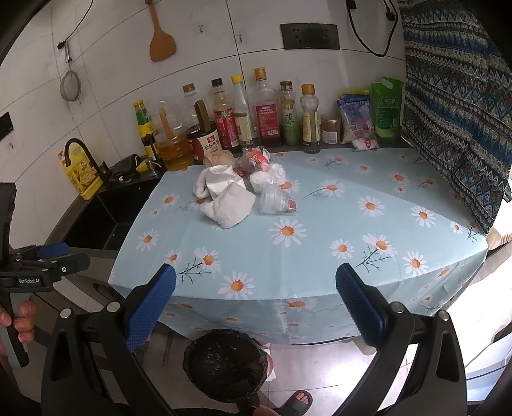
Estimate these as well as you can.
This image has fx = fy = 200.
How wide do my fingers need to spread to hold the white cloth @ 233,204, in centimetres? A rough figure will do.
Just about 9cm.

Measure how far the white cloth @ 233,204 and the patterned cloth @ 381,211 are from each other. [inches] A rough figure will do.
Roughly 12in in a straight line.

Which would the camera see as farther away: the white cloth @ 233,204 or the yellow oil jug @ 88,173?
It would be the yellow oil jug.

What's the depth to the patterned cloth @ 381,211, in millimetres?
It's roughly 335mm from the lens.

